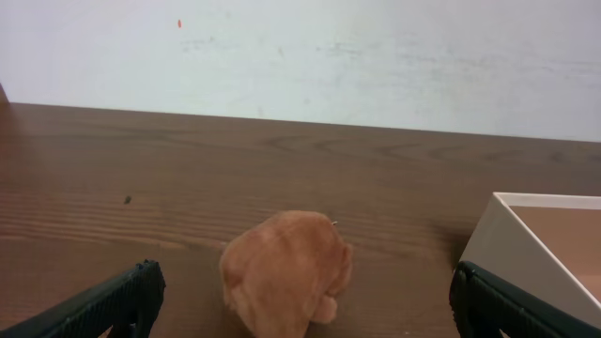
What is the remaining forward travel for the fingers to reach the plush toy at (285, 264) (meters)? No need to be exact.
~0.09m

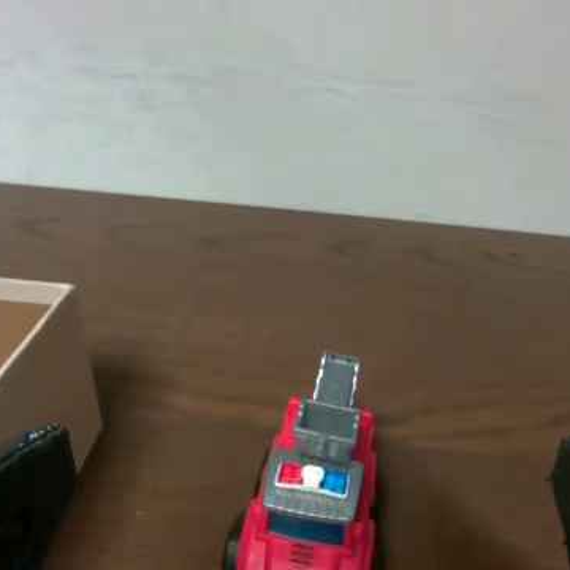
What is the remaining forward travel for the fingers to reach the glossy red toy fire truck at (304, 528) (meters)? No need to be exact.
~0.08m

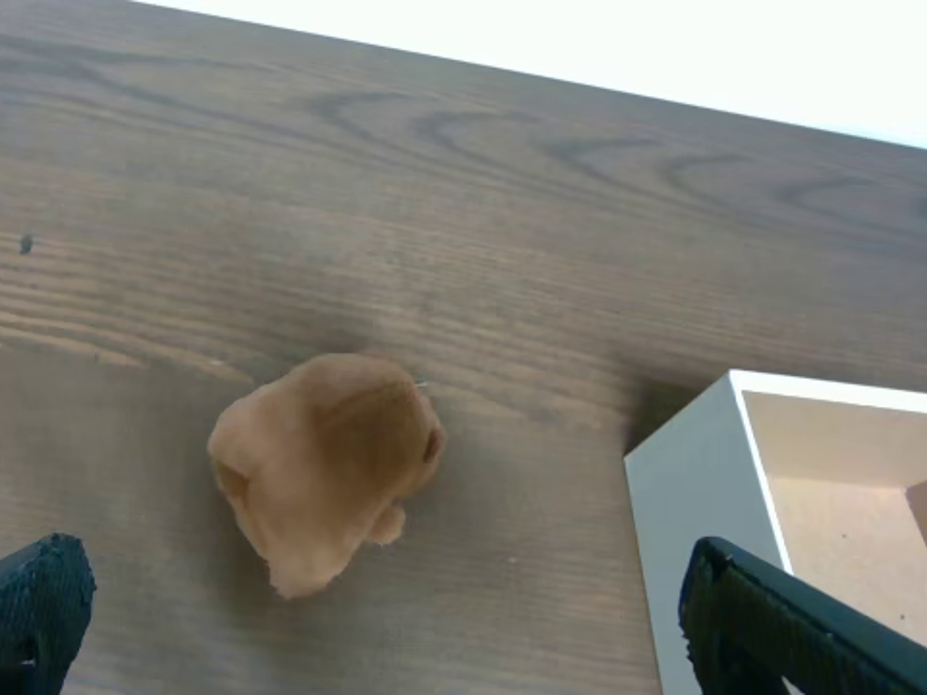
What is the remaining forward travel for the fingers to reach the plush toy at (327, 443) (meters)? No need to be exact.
~0.14m

